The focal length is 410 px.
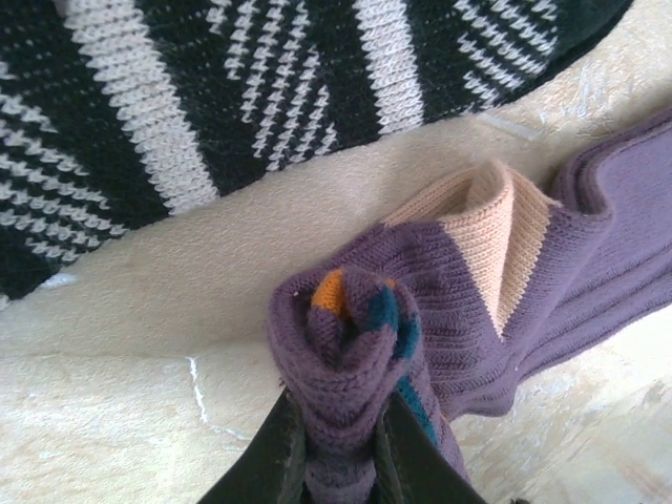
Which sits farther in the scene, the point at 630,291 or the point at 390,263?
the point at 630,291

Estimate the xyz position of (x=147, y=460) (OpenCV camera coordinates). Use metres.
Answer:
(-0.050, 0.057, 0.110)

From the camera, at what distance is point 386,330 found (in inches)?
3.12

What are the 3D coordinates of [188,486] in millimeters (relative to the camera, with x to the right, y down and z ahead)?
(-42, 70, 119)

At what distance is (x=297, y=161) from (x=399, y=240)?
3.3 centimetres

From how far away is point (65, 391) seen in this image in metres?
0.093

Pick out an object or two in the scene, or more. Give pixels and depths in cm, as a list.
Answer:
- purple sock (567, 263): 10.4 cm

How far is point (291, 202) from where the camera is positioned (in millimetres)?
97

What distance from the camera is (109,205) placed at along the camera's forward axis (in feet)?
0.245

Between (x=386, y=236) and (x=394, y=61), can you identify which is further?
(x=386, y=236)

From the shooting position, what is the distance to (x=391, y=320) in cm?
8.1

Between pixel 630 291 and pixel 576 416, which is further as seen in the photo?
pixel 576 416

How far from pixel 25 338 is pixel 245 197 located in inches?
2.15

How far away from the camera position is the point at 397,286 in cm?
9.0

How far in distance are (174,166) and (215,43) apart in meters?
0.022

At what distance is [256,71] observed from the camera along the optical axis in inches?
2.87

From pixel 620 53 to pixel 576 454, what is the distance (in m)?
0.204

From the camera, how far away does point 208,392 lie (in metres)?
0.109
